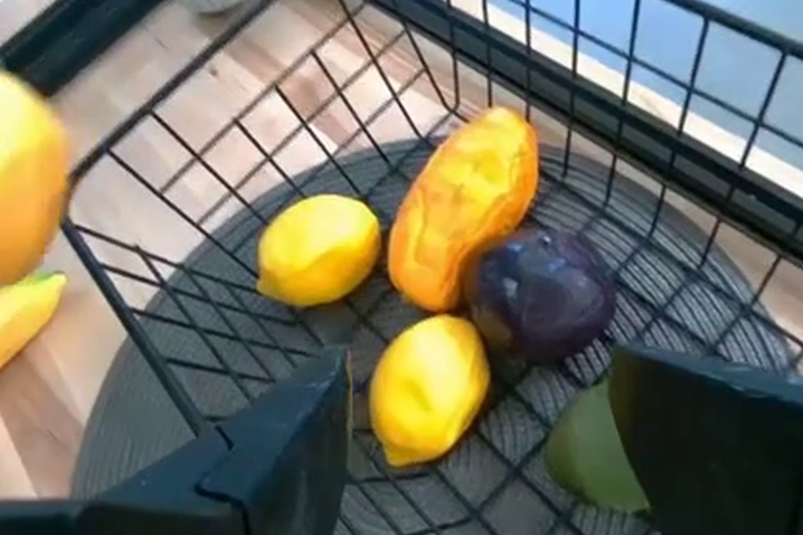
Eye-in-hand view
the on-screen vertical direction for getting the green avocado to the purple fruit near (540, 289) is up
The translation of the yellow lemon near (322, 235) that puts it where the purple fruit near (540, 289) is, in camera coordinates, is 101 millimetres right, 25 millimetres down and 61 millimetres back.
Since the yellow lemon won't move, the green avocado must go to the left in the image to meet it.
